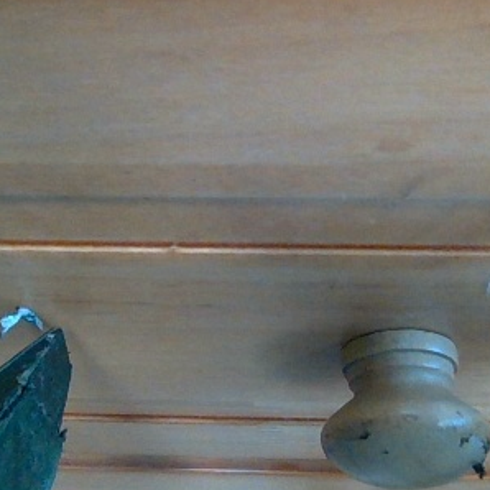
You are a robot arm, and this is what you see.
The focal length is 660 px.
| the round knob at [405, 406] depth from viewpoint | 9.1 centimeters. |
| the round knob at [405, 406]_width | 2.0 centimeters. |
